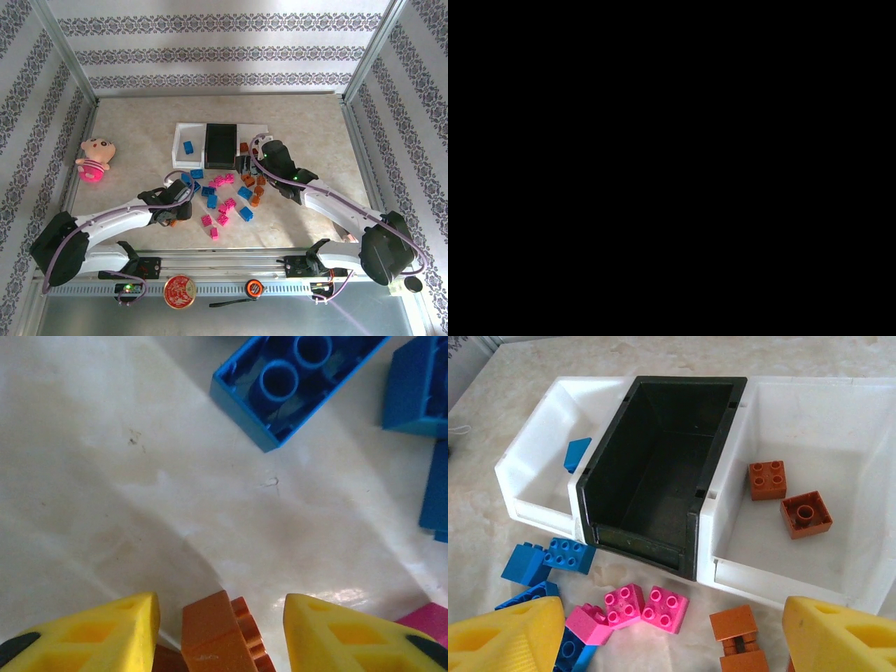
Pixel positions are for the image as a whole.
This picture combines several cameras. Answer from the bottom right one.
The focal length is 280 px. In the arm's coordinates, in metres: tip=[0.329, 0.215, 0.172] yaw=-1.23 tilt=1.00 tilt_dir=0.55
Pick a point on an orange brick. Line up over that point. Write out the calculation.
Orange brick: pixel (736, 629)
Spot straight below the gripper: (728, 638)
Error right in the picture ≈ 0.006 m
Error up in the picture ≈ 0.005 m
Picture right, in the arm's axes = (cos(yaw), sin(yaw)) = (cos(-1.23), sin(-1.23)) = (0.334, -0.942)
Picture up, in the arm's axes = (-sin(yaw), cos(yaw)) = (0.942, 0.334)
Move = error right × picture right + error up × picture up = 0.006 × (0.334, -0.942) + 0.005 × (0.942, 0.334) = (0.007, -0.004) m
New position = tip + move = (0.329, 0.215) + (0.007, -0.004) = (0.336, 0.211) m
Distance to move = √(0.007² + (-0.004)²) = 0.008 m
Lined up before moving (within 0.02 m)? 0.008 < 0.02, so yes
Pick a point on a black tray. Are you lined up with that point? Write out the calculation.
Black tray: pixel (640, 542)
Spot straight below the gripper: (728, 638)
Error right in the picture ≈ -0.067 m
Error up in the picture ≈ 0.079 m
Picture right, in the arm's axes = (cos(yaw), sin(yaw)) = (cos(-1.23), sin(-1.23)) = (0.334, -0.942)
Picture up, in the arm's axes = (-sin(yaw), cos(yaw)) = (0.942, 0.334)
Move = error right × picture right + error up × picture up = -0.067 × (0.334, -0.942) + 0.079 × (0.942, 0.334) = (0.052, 0.090) m
New position = tip + move = (0.329, 0.215) + (0.052, 0.090) = (0.381, 0.305) m
Distance to move = √(0.052² + 0.090²) = 0.104 m
Lined up (within 0.02 m)? 0.104 ≥ 0.02, so no
